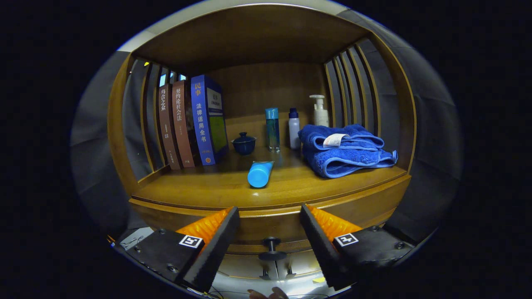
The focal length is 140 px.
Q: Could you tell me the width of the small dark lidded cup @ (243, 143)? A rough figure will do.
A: approx. 7 centimeters
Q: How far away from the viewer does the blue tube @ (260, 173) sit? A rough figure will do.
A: approx. 19 centimeters
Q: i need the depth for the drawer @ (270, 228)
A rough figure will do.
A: approx. 14 centimeters
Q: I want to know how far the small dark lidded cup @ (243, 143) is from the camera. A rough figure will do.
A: approx. 37 centimeters
